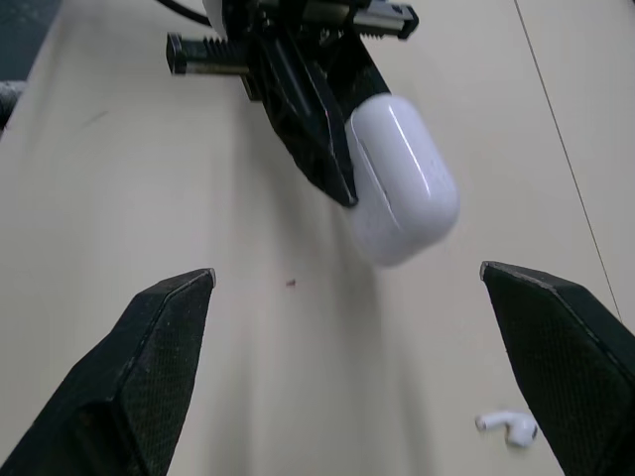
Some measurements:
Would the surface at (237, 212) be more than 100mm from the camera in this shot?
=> yes
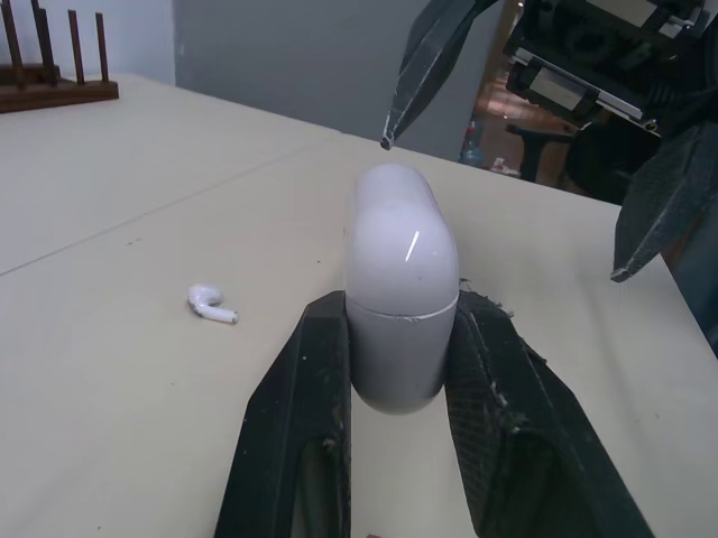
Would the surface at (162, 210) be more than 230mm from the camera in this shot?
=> yes
